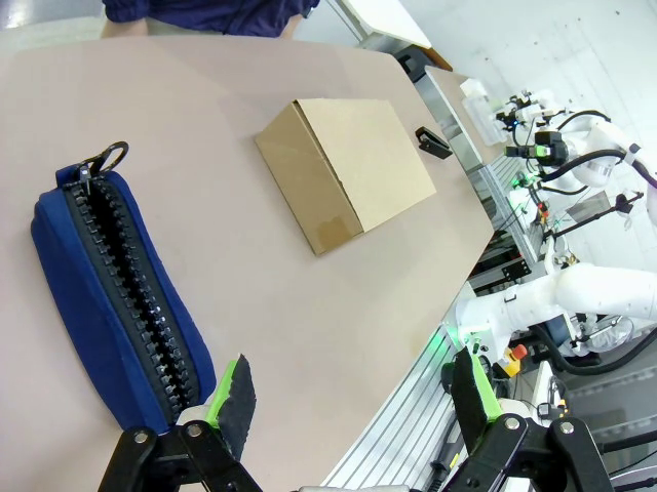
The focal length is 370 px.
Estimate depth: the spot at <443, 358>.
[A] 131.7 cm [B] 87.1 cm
[B] 87.1 cm

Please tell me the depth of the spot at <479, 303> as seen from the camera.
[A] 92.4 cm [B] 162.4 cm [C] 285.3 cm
[A] 92.4 cm

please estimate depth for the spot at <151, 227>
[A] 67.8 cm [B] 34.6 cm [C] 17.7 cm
[B] 34.6 cm

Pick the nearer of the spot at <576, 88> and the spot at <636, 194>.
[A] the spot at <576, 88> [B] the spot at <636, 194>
[B] the spot at <636, 194>

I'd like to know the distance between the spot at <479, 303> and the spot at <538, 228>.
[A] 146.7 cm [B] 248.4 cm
[A] 146.7 cm

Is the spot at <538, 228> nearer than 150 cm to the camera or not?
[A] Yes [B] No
[B] No

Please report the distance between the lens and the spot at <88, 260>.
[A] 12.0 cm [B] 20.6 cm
[B] 20.6 cm

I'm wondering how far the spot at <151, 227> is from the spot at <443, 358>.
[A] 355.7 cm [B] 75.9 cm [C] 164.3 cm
[B] 75.9 cm

